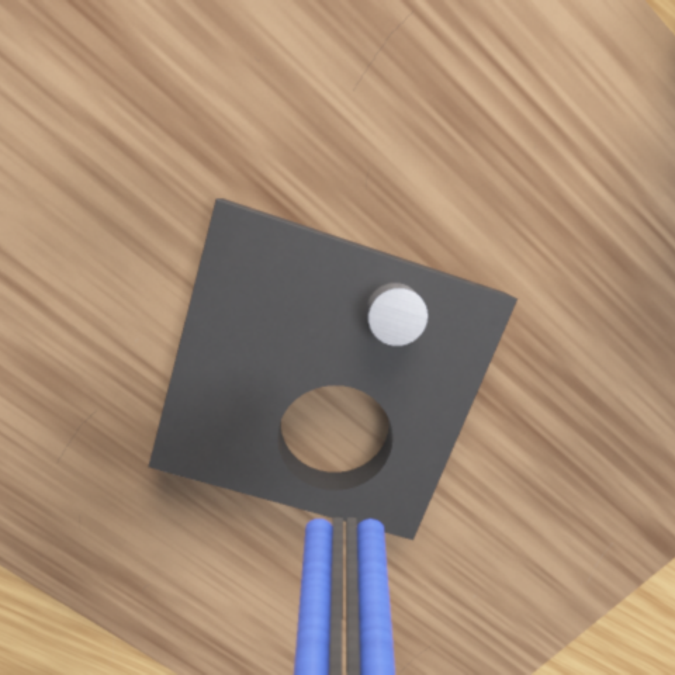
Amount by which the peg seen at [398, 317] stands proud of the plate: 13 millimeters
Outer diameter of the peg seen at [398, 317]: 22 millimeters
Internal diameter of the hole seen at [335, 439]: 50 millimeters
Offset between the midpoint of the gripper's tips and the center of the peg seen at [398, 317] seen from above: 40 millimeters
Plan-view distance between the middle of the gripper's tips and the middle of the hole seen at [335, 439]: 24 millimeters
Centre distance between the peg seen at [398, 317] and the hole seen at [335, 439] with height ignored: 62 millimeters
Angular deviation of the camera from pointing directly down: 16 degrees
